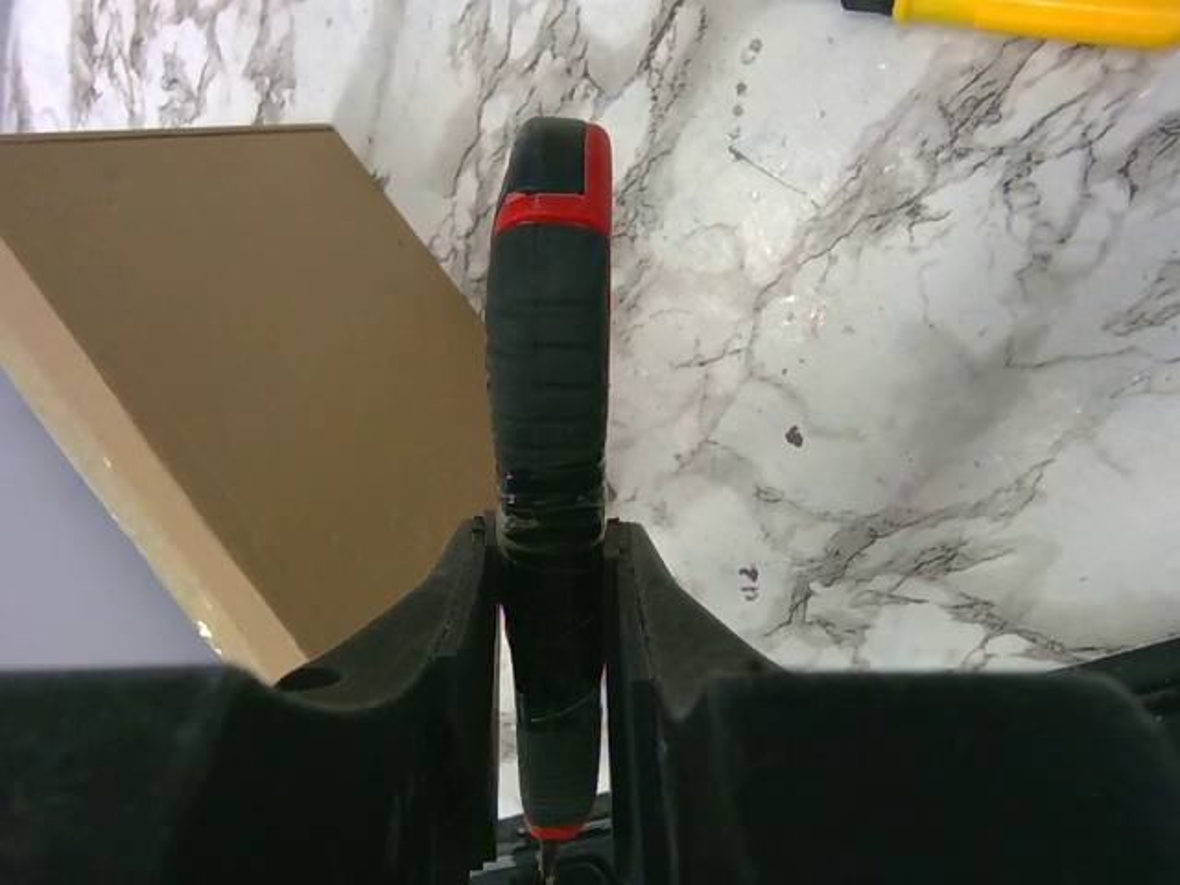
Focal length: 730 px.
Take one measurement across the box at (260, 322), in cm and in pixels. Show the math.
Physical size ≈ 19.6 cm
Edge pixels: (75, 463), (400, 216)
Size in pixels = √((400 − 75)² + (463 − 216)²) = 408 px
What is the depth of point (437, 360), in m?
0.358
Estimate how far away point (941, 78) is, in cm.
24.4
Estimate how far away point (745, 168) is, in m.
0.290
